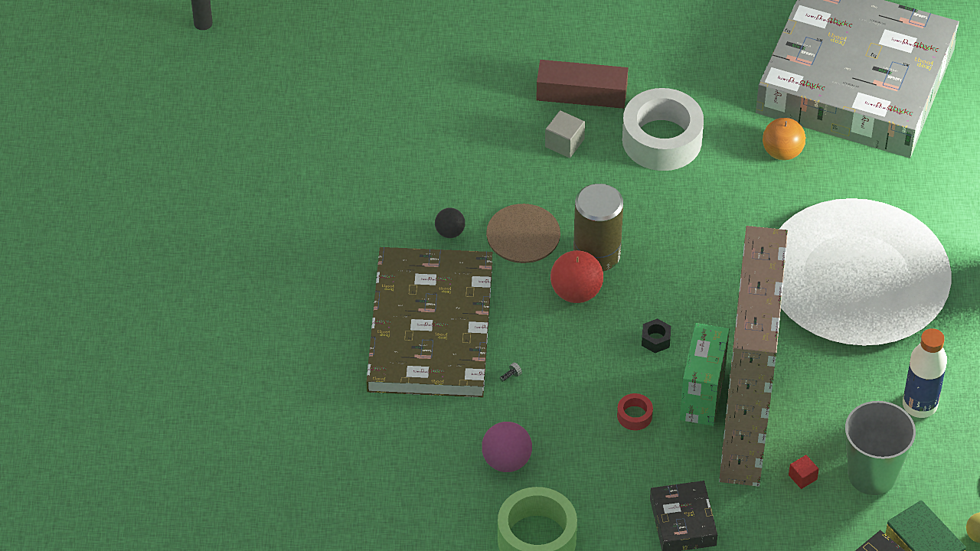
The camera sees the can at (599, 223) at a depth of 4.12 metres.
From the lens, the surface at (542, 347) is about 4.13 metres away.
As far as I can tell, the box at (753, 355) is 3.77 metres from the camera.
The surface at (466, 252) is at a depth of 4.20 metres.
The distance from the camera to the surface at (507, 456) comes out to 3.96 metres.
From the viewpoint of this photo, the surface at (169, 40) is 4.48 metres away.
